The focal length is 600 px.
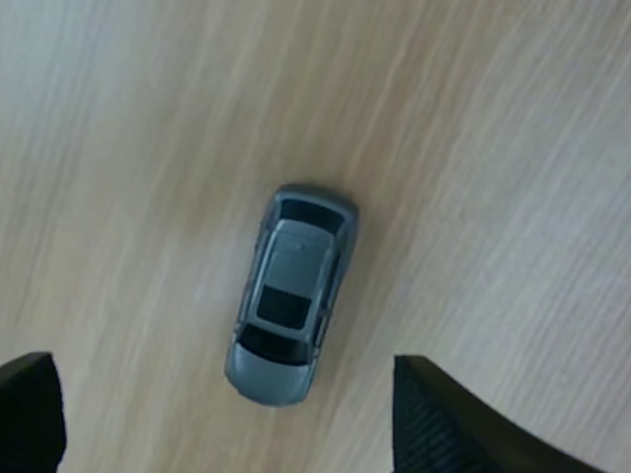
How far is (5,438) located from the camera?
92 mm

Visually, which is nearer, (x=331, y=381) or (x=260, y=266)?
(x=260, y=266)

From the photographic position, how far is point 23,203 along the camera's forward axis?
18.5 cm

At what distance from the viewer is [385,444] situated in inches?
7.94

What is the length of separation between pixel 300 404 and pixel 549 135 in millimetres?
113

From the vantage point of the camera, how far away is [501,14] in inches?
6.32

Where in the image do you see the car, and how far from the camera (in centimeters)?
(293, 294), 16.6 centimeters

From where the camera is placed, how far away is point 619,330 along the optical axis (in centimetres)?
18.5

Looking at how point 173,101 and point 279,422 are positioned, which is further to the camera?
point 279,422

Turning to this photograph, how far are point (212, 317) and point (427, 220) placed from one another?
74 mm

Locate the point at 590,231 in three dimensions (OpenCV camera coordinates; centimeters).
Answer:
(8.0, -0.2, 17.7)

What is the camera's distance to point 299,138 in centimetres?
17.4

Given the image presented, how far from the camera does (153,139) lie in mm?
176

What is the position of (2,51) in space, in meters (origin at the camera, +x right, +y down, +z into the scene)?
(-0.093, -0.055, 0.171)

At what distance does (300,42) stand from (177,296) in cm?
8.7

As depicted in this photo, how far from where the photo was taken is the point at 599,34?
0.527ft

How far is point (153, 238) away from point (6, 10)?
0.260 ft
